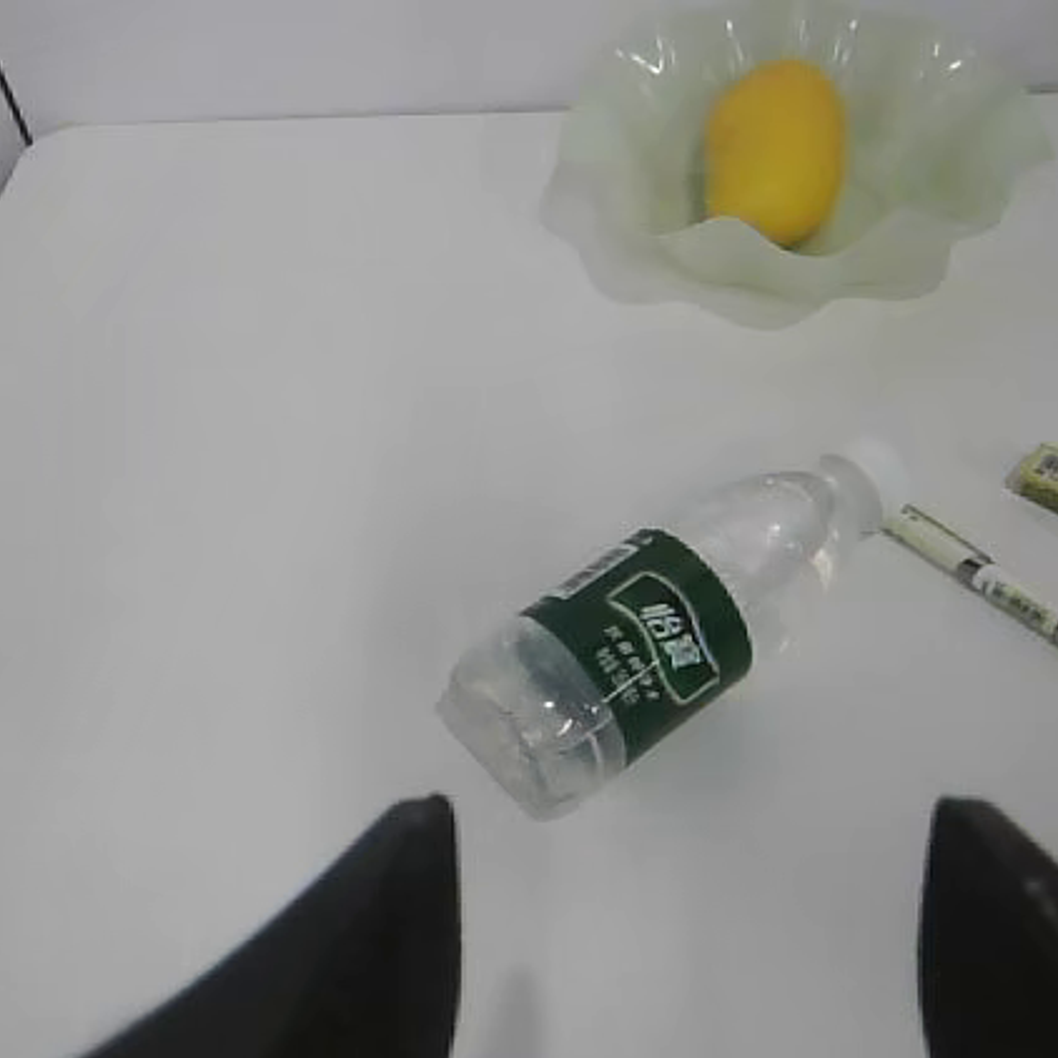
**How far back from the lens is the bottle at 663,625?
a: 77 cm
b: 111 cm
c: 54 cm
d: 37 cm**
d

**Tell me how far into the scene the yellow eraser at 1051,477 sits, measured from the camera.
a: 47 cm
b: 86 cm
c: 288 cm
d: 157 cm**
a

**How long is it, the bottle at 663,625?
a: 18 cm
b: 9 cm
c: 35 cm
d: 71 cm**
a

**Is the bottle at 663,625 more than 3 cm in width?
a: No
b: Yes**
b

